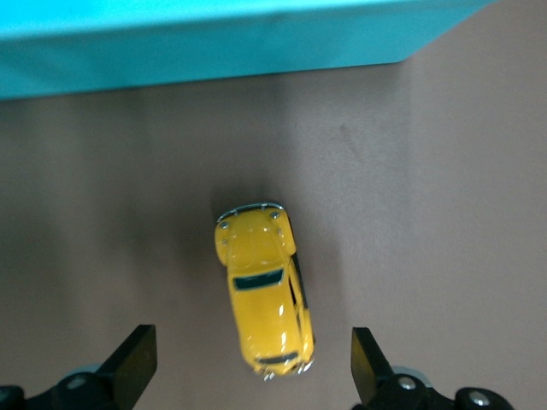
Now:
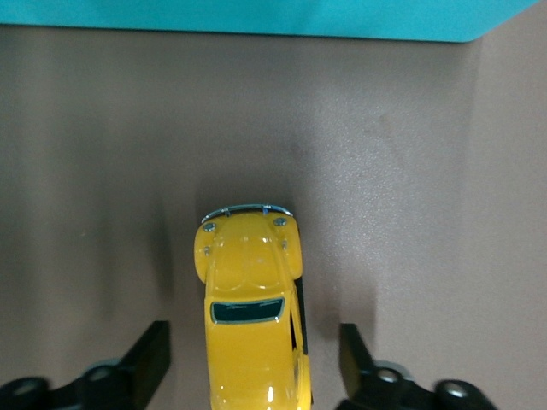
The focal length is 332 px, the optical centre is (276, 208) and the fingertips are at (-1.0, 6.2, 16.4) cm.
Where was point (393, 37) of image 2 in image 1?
[343, 65]
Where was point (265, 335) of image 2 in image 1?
[272, 296]
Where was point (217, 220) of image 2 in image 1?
[229, 219]
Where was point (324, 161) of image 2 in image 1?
[302, 164]
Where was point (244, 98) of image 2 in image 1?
[237, 125]
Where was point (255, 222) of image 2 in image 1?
[257, 217]
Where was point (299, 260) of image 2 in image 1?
[292, 241]
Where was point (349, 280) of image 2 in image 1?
[332, 251]
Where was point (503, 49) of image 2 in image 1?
[428, 64]
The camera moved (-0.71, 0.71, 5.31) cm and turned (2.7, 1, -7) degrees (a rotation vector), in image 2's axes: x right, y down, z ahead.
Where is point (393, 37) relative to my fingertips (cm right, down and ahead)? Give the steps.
In image 1: (343, 65)
Lens distortion: small
Without the rotation = (343, 65) rotated by (-2.7, -1, 7) degrees = (351, 92)
Parallax in y = 92 - 37 = 55 px
Pixels from centre = 92 - 208 = -116 px
Depth = (focal length * move down - pixels from centre * move ahead) / parallax = (332 * 0.71 - (-116) * 5.31) / 55 = (235.72 - (-615.96)) / 55 = 851.68 / 55 = 15.5 cm
Right of the camera = (x - centre x) * depth / focal length = (393 - 276) * 15.5 / 332 = 5.5 cm
Down from the camera = (y - centre y) * depth / focal length = (37 - 208) * 15.5 / 332 = -8.0 cm
Offset = (right, down, depth) - fingertips = (5.5, -8.0, 15.5) - (-1.0, 6.2, 16.4) = (6.5, -14.2, -0.9) cm
Between the fingers? no
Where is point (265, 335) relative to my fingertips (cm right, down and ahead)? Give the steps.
In image 1: (272, 296)
Lens distortion: small
Without the rotation = (272, 296) rotated by (-2.7, -1, 7) degrees = (254, 311)
Parallax in y = 311 - 335 = -24 px
Pixels from centre = 311 - 208 = 103 px
Depth = (focal length * move down - pixels from centre * move ahead) / parallax = (332 * 0.71 - 103 * 5.31) / (-24) = (235.72 - 546.93) / (-24) = -311.21 / (-24) = 13.0 cm
Right of the camera = (x - centre x) * depth / focal length = (265 - 276) * 13.0 / 332 = -0.4 cm
Down from the camera = (y - centre y) * depth / focal length = (335 - 208) * 13.0 / 332 = 5.0 cm
Offset = (right, down, depth) - fingertips = (-0.4, 5.0, 13.0) - (-1.0, 6.2, 16.4) = (0.6, -1.2, -3.4) cm
Between the fingers? maybe
